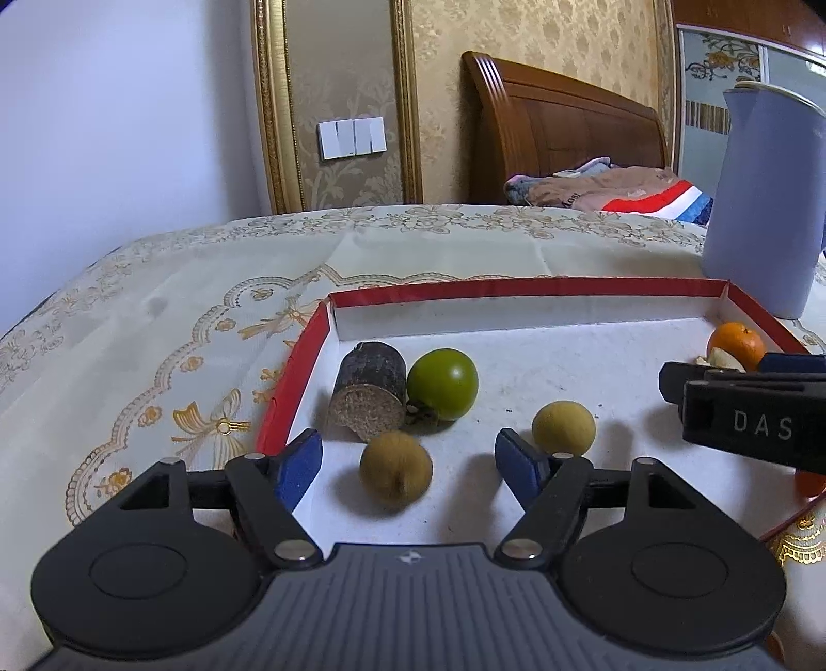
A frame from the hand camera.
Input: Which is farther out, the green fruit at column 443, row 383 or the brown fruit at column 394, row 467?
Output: green fruit
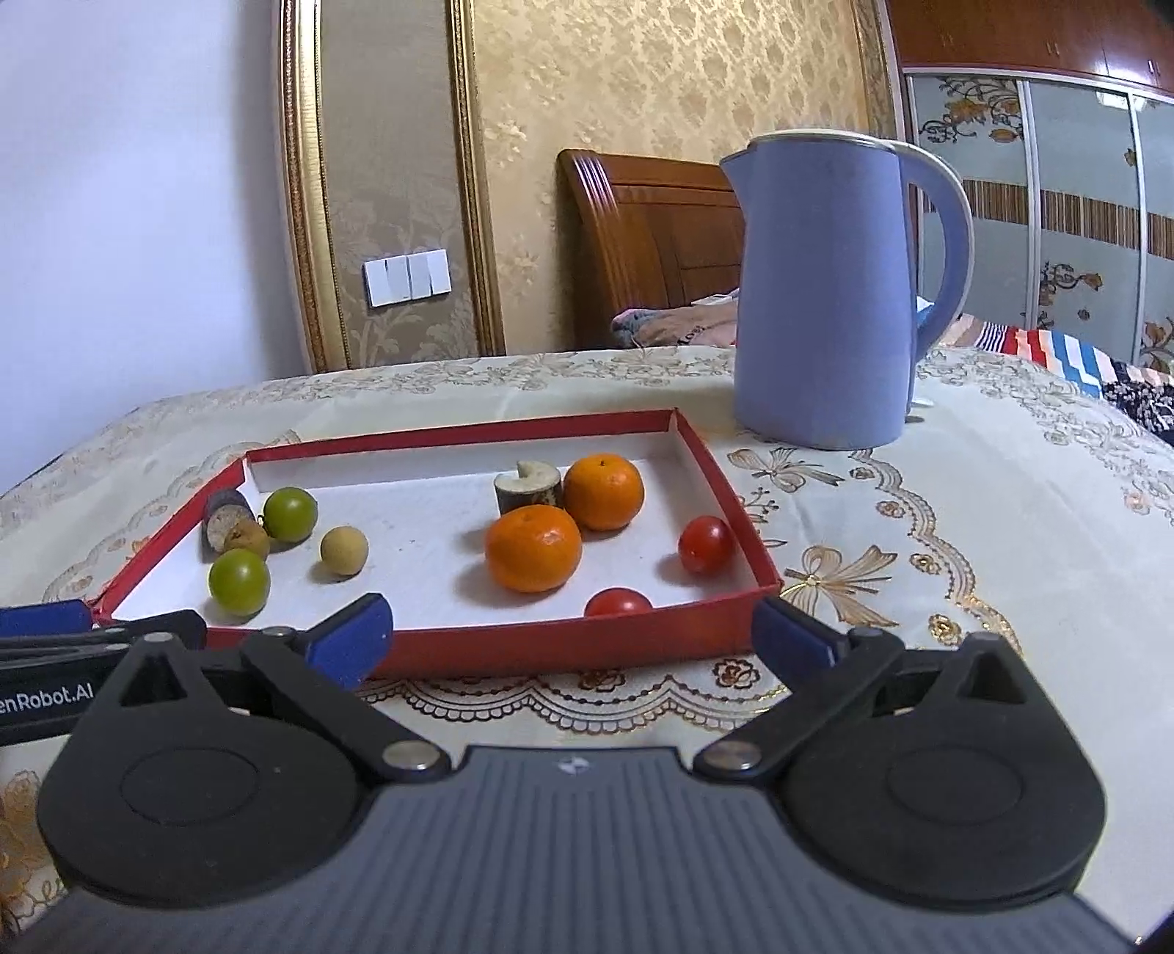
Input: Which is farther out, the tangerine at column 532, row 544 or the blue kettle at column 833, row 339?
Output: blue kettle
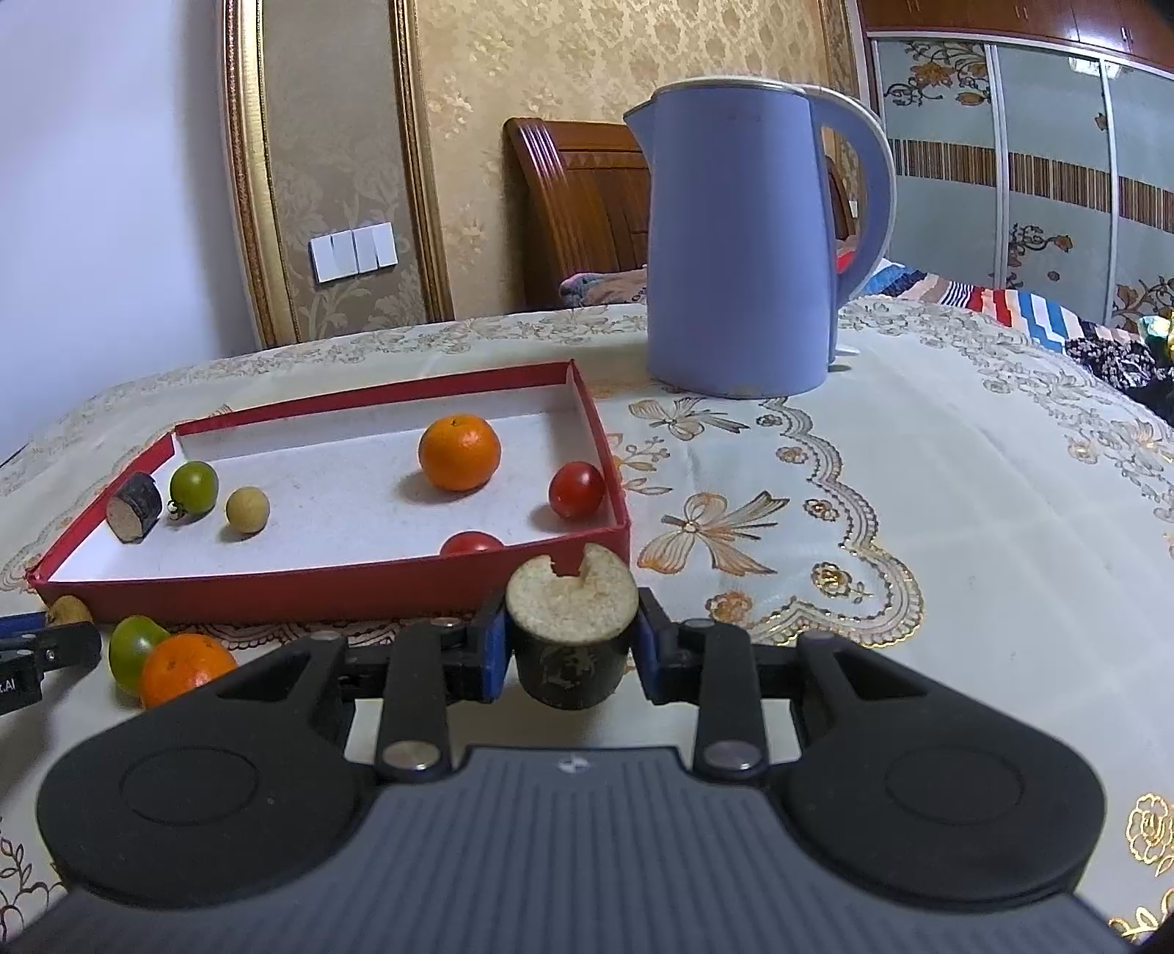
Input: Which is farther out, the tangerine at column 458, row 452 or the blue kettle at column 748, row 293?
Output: blue kettle
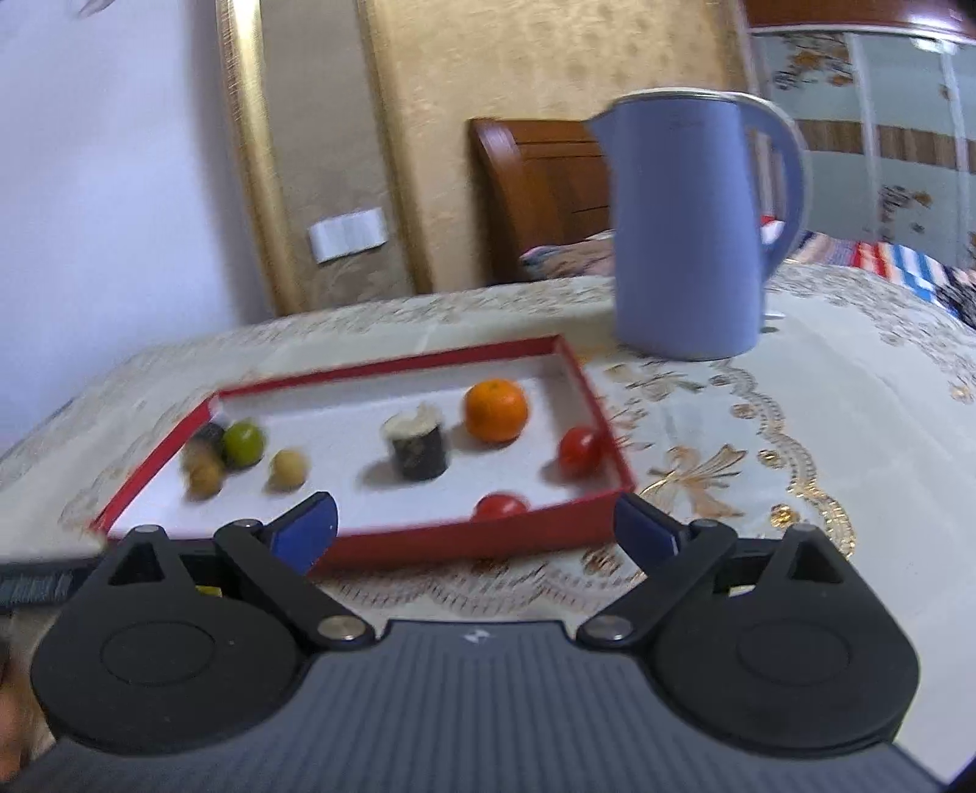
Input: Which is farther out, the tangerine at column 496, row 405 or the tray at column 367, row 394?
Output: tray
